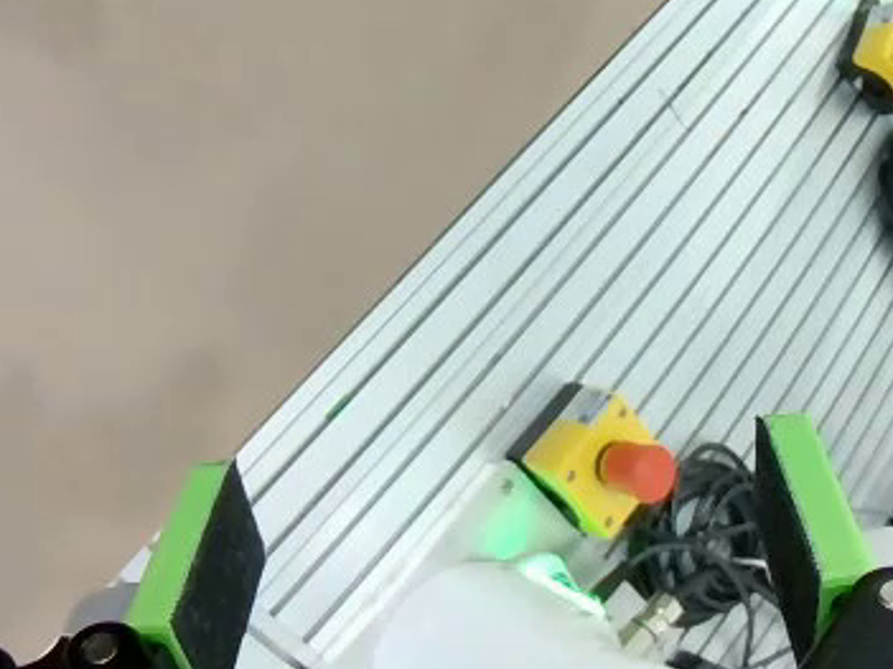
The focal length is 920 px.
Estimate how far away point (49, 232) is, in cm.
34.8
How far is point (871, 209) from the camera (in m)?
0.85
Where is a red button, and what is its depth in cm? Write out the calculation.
Position in the image: (642, 471)
Edges: (599, 473), (675, 473)
Span in the image = 675 - 599 = 76 px
Physical span ≈ 4.9 cm
Distance = focal length × physical span / span in the image = 920 × 4.9 / 76 = 59.3 cm
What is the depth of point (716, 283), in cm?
73.1
